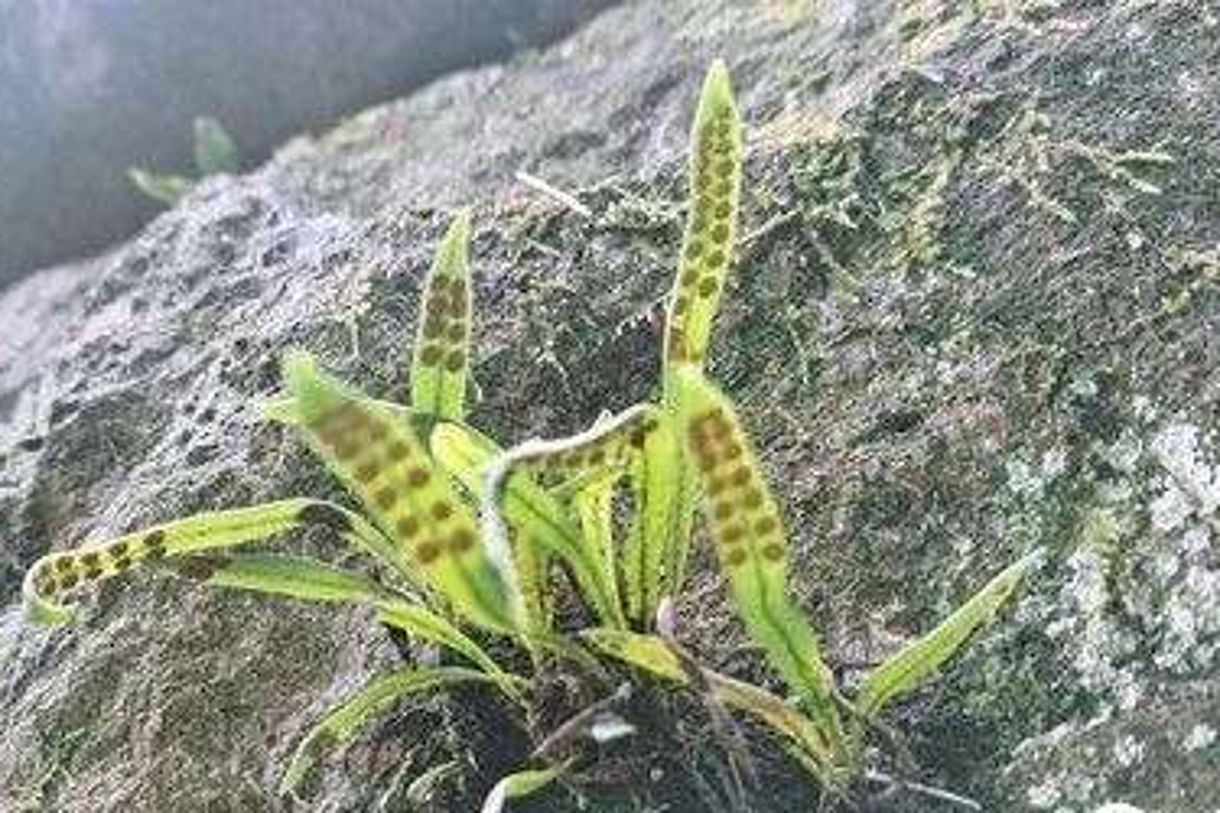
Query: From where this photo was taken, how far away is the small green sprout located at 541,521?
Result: about 308mm
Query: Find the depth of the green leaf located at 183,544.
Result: about 326mm
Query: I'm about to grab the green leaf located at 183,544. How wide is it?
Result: about 5mm
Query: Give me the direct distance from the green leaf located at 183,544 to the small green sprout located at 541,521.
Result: about 51mm
